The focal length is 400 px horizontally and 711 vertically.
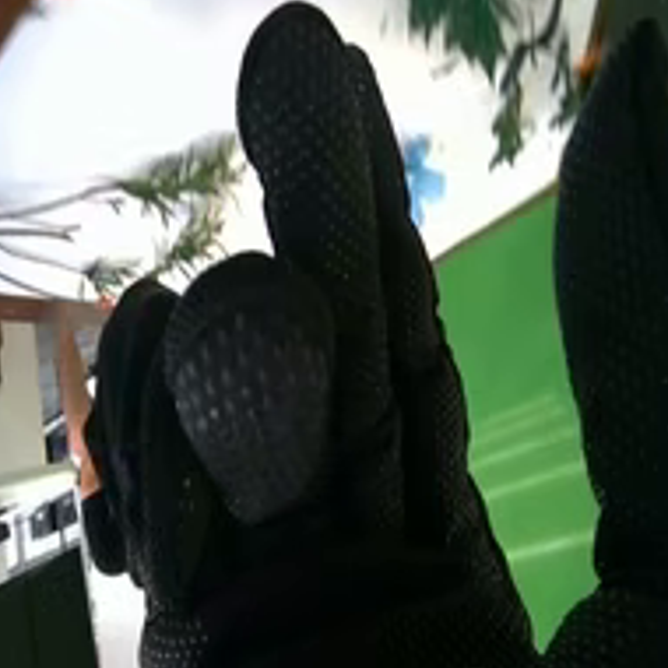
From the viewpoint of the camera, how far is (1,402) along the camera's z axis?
1.761 m

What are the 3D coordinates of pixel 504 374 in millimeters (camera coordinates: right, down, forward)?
(539, 72, 1270)

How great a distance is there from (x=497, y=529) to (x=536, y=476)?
0.497ft

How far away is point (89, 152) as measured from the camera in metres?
0.152

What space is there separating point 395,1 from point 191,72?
7.8cm

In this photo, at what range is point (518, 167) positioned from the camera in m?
0.329

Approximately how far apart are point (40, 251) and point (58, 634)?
0.802 meters

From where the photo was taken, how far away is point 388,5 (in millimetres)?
152

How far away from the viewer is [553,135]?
0.306 m

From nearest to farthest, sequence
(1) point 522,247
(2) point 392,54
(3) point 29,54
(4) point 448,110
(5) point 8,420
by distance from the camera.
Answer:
1. (3) point 29,54
2. (2) point 392,54
3. (4) point 448,110
4. (1) point 522,247
5. (5) point 8,420

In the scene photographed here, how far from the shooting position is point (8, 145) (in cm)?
13.7

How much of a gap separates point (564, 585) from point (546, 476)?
19.1 centimetres

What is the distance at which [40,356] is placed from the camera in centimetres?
201.3

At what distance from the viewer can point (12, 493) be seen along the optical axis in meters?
0.698

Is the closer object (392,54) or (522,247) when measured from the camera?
(392,54)

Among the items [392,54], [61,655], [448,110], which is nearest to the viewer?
[392,54]

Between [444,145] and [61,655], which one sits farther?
[61,655]

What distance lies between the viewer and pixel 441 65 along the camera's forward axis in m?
0.190

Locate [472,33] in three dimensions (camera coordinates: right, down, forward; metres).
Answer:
(0.063, -0.077, 0.181)

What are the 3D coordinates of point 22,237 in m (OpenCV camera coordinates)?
(-0.139, -0.024, 0.172)

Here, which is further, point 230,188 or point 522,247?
point 522,247

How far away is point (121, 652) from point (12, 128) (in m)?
3.708

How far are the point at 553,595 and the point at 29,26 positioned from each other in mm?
1450
